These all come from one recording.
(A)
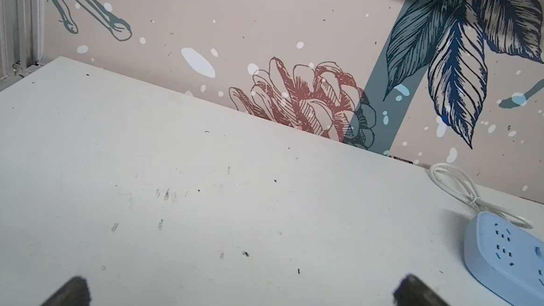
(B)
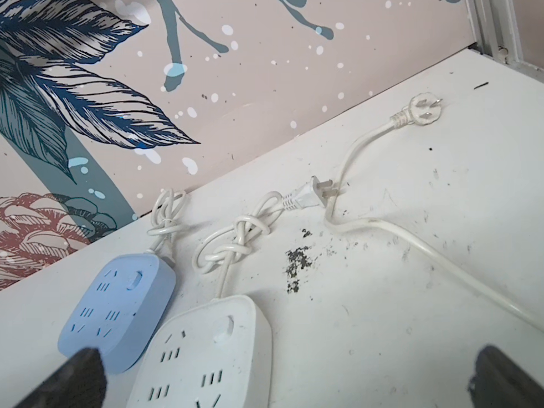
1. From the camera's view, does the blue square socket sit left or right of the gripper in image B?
left
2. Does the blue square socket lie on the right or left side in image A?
right
